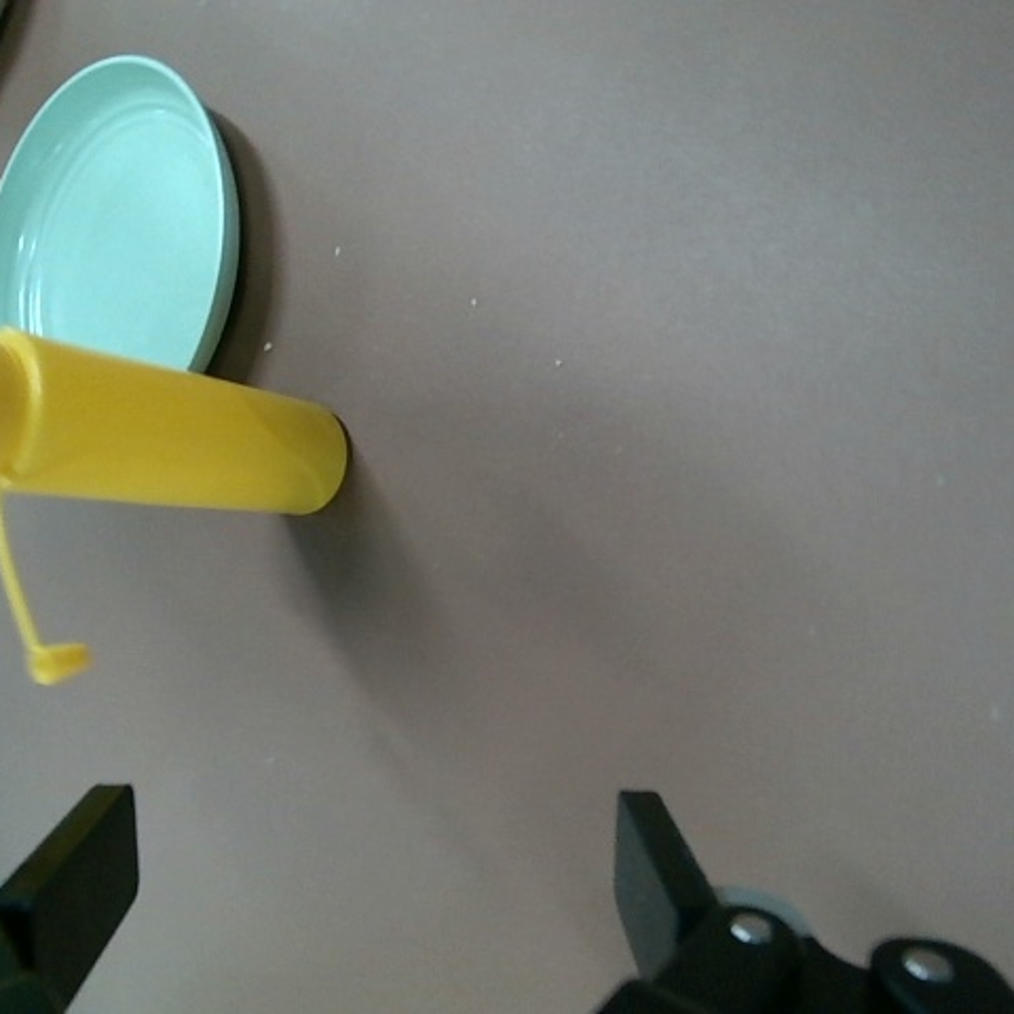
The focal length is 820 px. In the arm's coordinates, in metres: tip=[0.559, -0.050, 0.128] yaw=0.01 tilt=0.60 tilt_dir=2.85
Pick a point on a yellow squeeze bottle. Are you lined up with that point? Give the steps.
Yellow squeeze bottle: pixel (26, 412)
Where the gripper would land if lowered straight down: (611, 705)
Offset right in the image: about -0.112 m
Offset up in the image: about 0.090 m
Image right, in the arm's axes = (cos(yaw), sin(yaw)) = (cos(0.01), sin(0.01)) = (1.000, 0.010)
Image up, in the arm's axes = (-sin(yaw), cos(yaw)) = (-0.010, 1.000)
Move = offset right * image right + offset up * image up = -0.112 * (1.000, 0.010) + 0.090 * (-0.010, 1.000) = (-0.113, 0.089) m
New position = tip + move = (0.559, -0.050) + (-0.113, 0.089) = (0.446, 0.039) m
Length of the move = sqrt((-0.113)^2 + 0.089^2) = 0.144 m
Lined up (within 0.02 m)? 0.144 >= 0.02, so no
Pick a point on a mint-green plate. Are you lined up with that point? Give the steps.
Mint-green plate: pixel (110, 237)
Where the gripper would land if lowered straight down: (611, 705)
Offset right in the image: about -0.263 m
Offset up in the image: about 0.217 m
Image right, in the arm's axes = (cos(yaw), sin(yaw)) = (cos(0.01), sin(0.01)) = (1.000, 0.010)
Image up, in the arm's axes = (-sin(yaw), cos(yaw)) = (-0.010, 1.000)
Move = offset right * image right + offset up * image up = -0.263 * (1.000, 0.010) + 0.217 * (-0.010, 1.000) = (-0.265, 0.214) m
New position = tip + move = (0.559, -0.050) + (-0.265, 0.214) = (0.294, 0.164) m
Length of the move = sqrt((-0.265)^2 + 0.214^2) = 0.341 m
Lined up (within 0.02 m)? 0.341 >= 0.02, so no
